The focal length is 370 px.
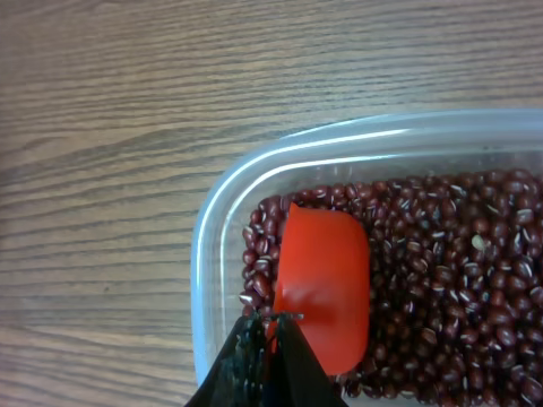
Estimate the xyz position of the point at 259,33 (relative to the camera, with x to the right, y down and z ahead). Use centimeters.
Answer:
(-0.6, -9.2, 19.7)

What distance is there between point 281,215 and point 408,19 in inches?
4.67

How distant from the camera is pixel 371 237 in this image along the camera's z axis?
153 mm

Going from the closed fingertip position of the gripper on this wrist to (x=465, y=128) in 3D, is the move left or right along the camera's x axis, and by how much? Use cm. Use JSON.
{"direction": "right", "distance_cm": 5.6}

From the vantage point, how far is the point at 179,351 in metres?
0.206

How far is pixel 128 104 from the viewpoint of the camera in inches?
8.53

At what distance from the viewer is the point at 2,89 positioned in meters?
0.240

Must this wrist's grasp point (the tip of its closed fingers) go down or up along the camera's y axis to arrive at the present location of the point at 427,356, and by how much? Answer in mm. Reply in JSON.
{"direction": "down", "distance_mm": 26}

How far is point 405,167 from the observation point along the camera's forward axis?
14.6 cm

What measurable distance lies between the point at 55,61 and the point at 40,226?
0.104 meters

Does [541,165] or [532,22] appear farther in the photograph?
[532,22]

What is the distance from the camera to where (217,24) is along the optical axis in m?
0.203

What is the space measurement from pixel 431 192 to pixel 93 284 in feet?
0.633

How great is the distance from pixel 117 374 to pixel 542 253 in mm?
222

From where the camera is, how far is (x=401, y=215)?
15.0cm

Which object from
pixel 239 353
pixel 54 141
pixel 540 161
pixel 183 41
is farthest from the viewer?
pixel 54 141

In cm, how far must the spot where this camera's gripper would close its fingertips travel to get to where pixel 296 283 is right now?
2.5

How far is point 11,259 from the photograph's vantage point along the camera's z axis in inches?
9.26

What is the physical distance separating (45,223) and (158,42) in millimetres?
131

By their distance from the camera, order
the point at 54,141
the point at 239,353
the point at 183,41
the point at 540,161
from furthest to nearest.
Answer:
the point at 54,141 → the point at 183,41 → the point at 540,161 → the point at 239,353

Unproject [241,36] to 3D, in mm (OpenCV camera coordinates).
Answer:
(-16, -91, 200)

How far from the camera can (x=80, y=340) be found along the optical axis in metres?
0.221

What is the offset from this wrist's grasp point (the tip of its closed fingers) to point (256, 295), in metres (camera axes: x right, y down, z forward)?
(-0.007, 0.003, 0.053)

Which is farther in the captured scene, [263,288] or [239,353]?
[263,288]

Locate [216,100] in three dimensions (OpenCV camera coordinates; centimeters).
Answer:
(-3.0, -5.7, 20.3)

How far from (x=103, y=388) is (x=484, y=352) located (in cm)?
20.4
